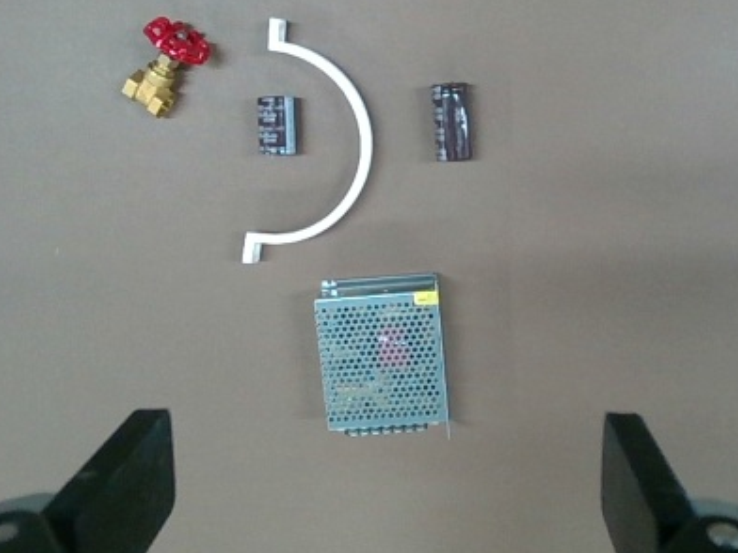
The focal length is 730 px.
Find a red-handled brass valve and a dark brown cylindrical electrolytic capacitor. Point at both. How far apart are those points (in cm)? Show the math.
Red-handled brass valve: pixel (183, 46), depth: about 55.6 cm
Dark brown cylindrical electrolytic capacitor: pixel (450, 98), depth: about 57.3 cm
Gap in the image plane: about 20.8 cm
Depth gap = 57.3 - 55.6 = 1.7 cm
Distance = sqrt(gap in the image plane^2 + depth gap^2) = sqrt(20.8^2 + 1.7^2) = 20.9 cm
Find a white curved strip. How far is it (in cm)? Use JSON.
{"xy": [253, 243], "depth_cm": 58.6}
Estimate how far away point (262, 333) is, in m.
0.619
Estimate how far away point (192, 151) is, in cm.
60.5
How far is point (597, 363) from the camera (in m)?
0.617
